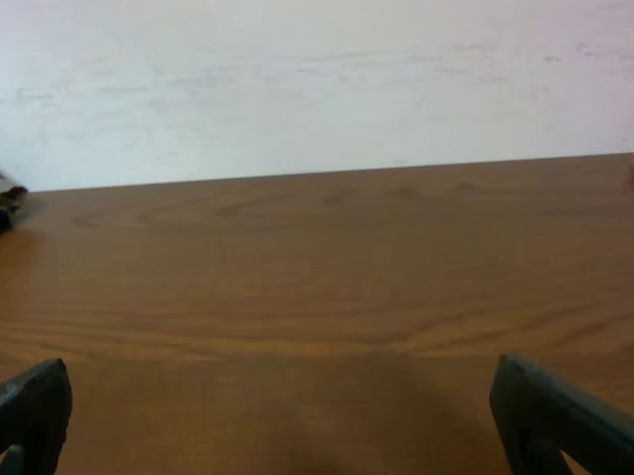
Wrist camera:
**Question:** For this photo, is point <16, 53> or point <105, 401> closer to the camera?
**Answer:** Point <105, 401>

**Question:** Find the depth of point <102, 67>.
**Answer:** Roughly 20.5 in

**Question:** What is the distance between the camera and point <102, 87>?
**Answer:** Roughly 21.0 in

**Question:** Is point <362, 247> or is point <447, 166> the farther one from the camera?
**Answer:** Point <447, 166>

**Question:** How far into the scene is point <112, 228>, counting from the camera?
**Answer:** Roughly 19.9 in

